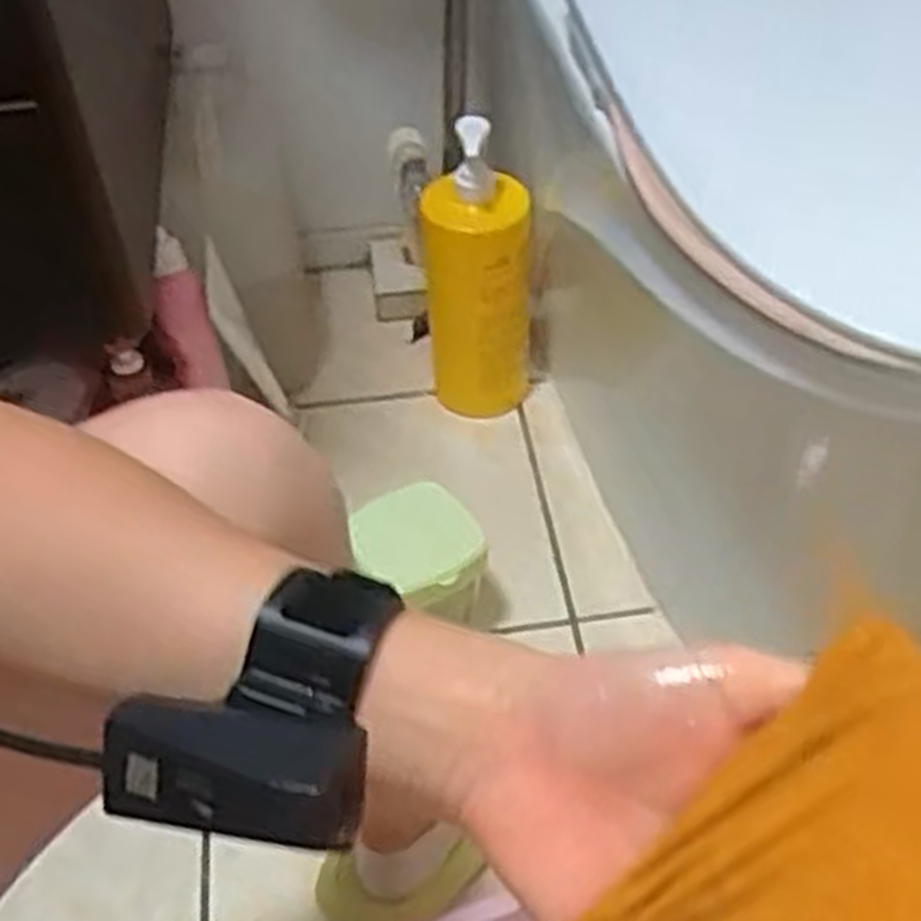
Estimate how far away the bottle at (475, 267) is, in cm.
104.5
